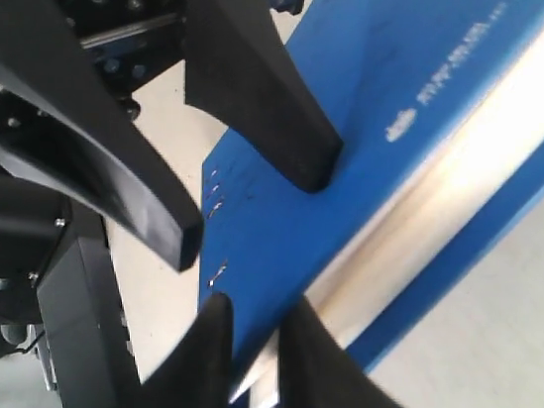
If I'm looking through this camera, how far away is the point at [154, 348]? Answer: 33.9 centimeters.
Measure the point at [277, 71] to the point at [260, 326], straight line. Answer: 5.9 centimeters.
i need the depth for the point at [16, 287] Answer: 46.6 centimeters.
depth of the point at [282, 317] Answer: 10.7 centimeters.
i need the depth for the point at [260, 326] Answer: 10.9 centimeters.
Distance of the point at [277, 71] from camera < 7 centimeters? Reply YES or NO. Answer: NO.
